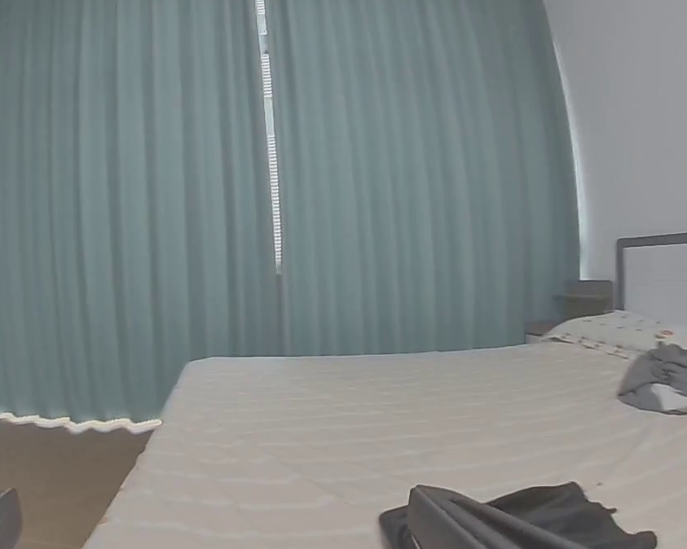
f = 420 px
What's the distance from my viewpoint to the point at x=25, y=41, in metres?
1.70 metres
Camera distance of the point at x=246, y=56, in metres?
1.95 metres
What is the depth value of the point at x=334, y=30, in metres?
2.04 metres
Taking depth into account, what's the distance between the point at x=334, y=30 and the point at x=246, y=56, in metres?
0.47 metres
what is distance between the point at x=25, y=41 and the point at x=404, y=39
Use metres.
2.05 metres
